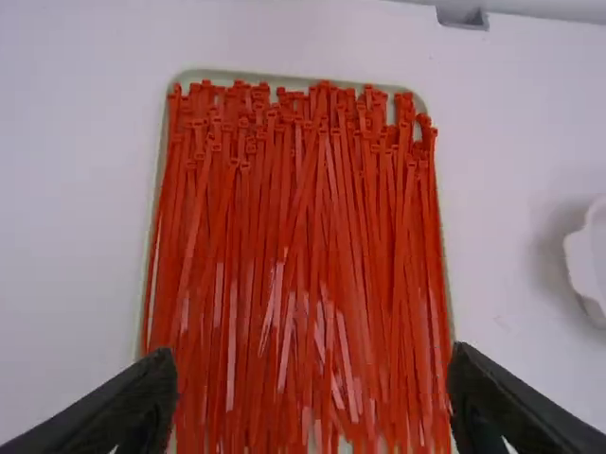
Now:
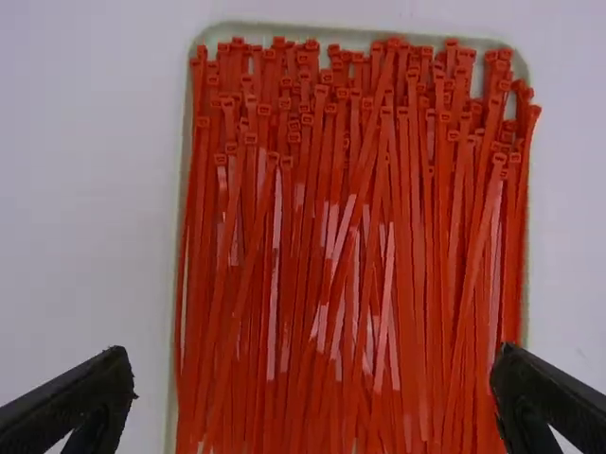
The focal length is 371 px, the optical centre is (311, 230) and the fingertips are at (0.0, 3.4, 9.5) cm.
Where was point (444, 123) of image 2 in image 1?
[367, 139]
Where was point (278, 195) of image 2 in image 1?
[238, 192]
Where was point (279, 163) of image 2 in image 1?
[239, 167]
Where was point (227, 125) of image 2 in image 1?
[197, 139]
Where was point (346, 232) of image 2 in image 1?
[295, 219]
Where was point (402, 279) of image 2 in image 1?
[344, 255]
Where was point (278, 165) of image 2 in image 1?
[238, 169]
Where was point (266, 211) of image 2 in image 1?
[228, 203]
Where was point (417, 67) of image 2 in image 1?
[344, 102]
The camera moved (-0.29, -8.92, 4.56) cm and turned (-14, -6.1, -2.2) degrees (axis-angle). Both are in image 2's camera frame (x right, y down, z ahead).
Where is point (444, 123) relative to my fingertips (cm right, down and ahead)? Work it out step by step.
In image 1: (367, 139)
Lens distortion: small
With the camera's turn undone = (367, 139) rotated by (14, 6.1, 2.2) degrees = (422, 34)
Parallax in y = 34 - 123 = -89 px
Pixels from centre = 34 - 230 = -196 px
Depth = (focal length × move down - pixels from centre × move ahead) / parallax = (371 × (-8.92) - (-196) × 4.56) / (-89) = (-3309.32 - (-893.76)) / (-89) = -2415.56 / (-89) = 27.1 cm
Right of the camera = (x - centre x) × depth / focal length = (444 - 311) × 27.1 / 371 = 9.7 cm
Down from the camera = (y - centre y) × depth / focal length = (123 - 230) × 27.1 / 371 = -7.8 cm
From the fingertips = (right, down, depth) - fingertips = (9.7, -7.8, 27.1) - (0.0, 3.4, 9.5) = (9.7, -11.2, 17.6) cm
If I closed now, would that point be between the fingertips? no
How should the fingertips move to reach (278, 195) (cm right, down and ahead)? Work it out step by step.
In image 1: (238, 192)
Lens distortion: small
With the camera's turn undone = (238, 192) rotated by (14, 6.1, 2.2) degrees = (279, 95)
Parallax in y = 95 - 195 = -100 px
Pixels from centre = 95 - 230 = -135 px
Depth = (focal length × move down - pixels from centre × move ahead) / parallax = (371 × (-8.92) - (-135) × 4.56) / (-100) = (-3309.32 - (-615.6)) / (-100) = -2693.72 / (-100) = 26.9 cm
Right of the camera = (x - centre x) × depth / focal length = (278 - 311) × 26.9 / 371 = -2.4 cm
Down from the camera = (y - centre y) × depth / focal length = (195 - 230) × 26.9 / 371 = -2.5 cm
From the fingertips = (right, down, depth) - fingertips = (-2.4, -2.5, 26.9) - (0.0, 3.4, 9.5) = (-2.4, -5.9, 17.4) cm
If I closed now, would that point be between the fingertips? no
